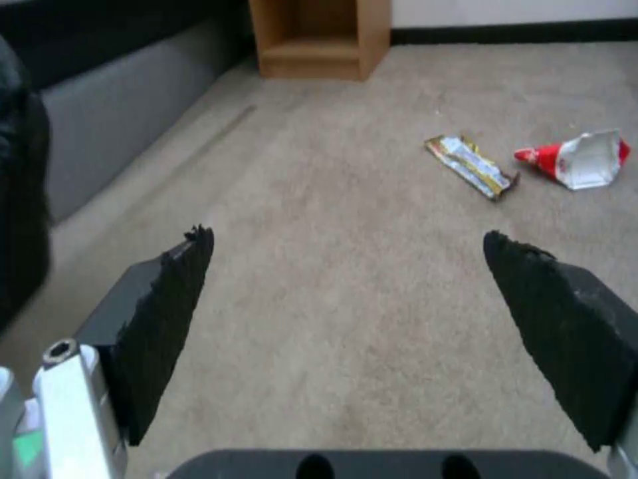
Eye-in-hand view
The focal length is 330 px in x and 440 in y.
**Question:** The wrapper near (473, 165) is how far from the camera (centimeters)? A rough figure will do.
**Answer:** 63 centimeters, roughly.

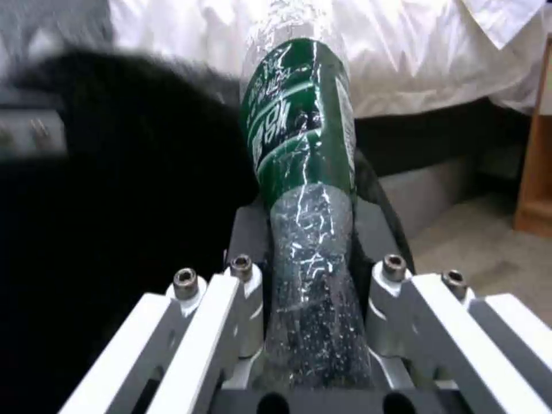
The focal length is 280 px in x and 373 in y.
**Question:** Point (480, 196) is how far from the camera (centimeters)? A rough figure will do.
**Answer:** 112 centimeters, roughly.

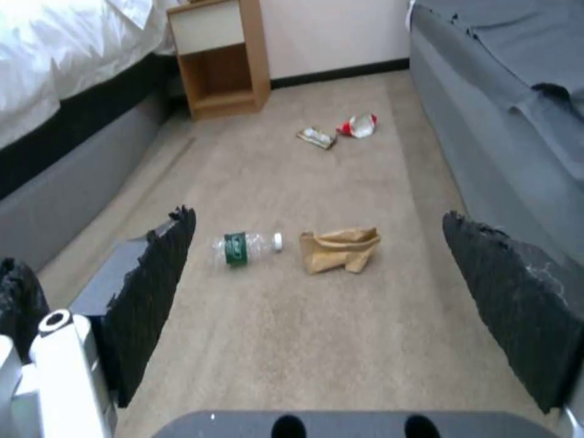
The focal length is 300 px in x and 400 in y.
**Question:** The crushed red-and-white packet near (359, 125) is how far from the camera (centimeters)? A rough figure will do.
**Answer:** 118 centimeters, roughly.

